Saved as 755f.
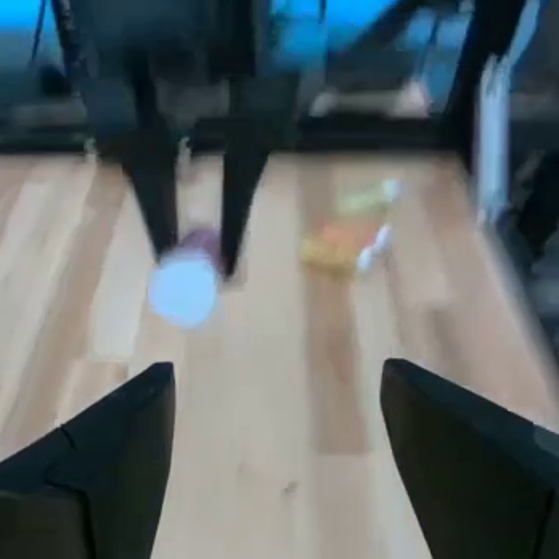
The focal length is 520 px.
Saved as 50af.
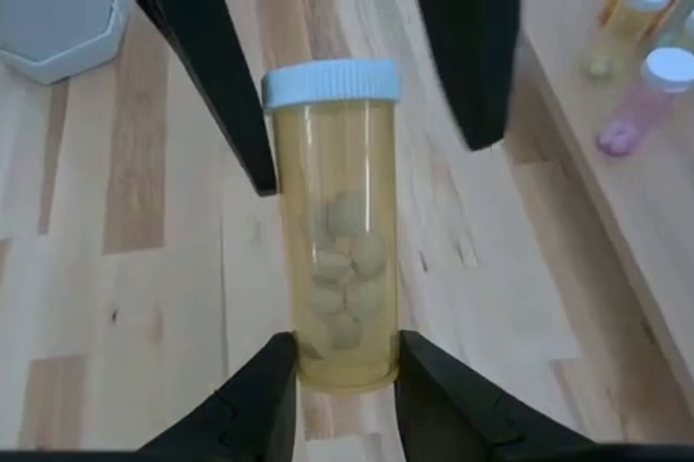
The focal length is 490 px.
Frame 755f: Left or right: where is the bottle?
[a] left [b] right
a
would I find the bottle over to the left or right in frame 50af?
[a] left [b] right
b
